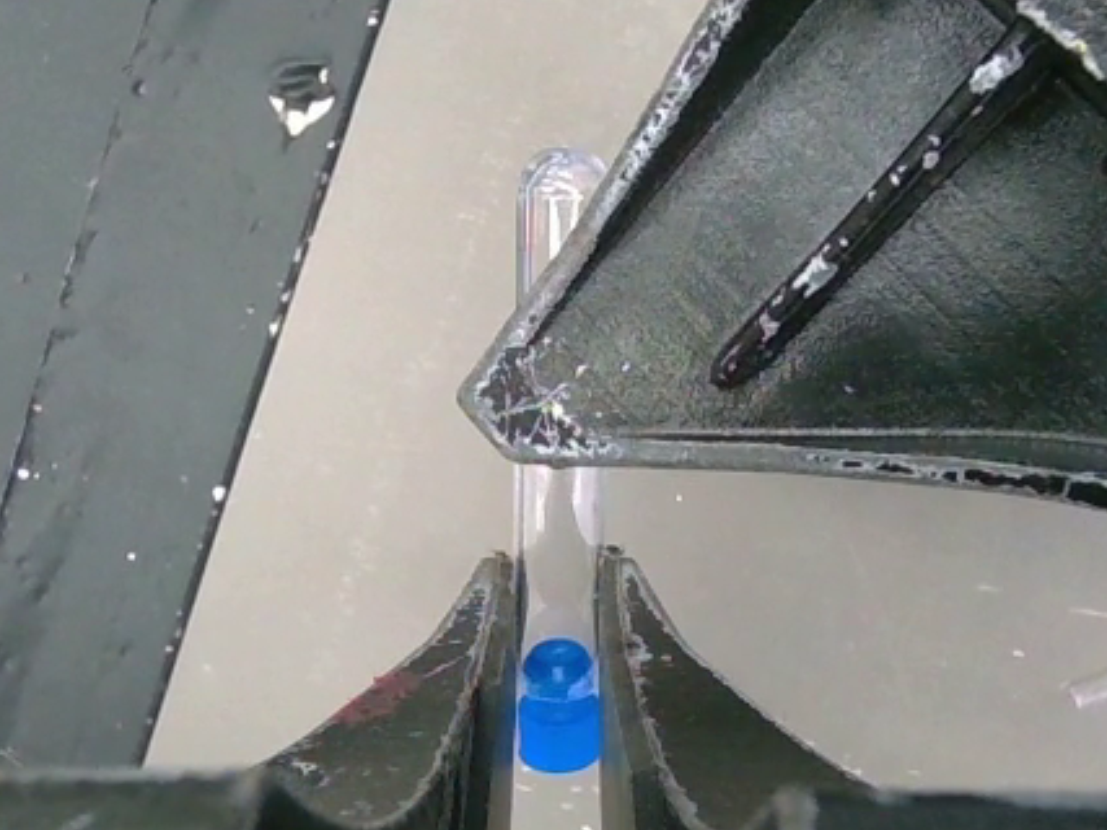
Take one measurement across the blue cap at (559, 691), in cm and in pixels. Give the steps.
Real size ≈ 1.9 cm
Opposite edges: (559, 639), (559, 771)
Size in the image = 771 − 639 = 132 px
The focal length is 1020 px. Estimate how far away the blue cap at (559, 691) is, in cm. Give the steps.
Distance from the camera = focal length × real size ÷ size in the image = 1020 × 1.9 ÷ 132 = 14.7 cm
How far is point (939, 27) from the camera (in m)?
0.090
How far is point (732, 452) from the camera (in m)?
0.116
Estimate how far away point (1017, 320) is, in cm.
9.6
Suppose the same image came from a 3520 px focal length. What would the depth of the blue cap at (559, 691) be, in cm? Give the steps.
Distance from the camera = focal length × real size ÷ size in the image = 3520 × 1.9 ÷ 132 = 50.7 cm
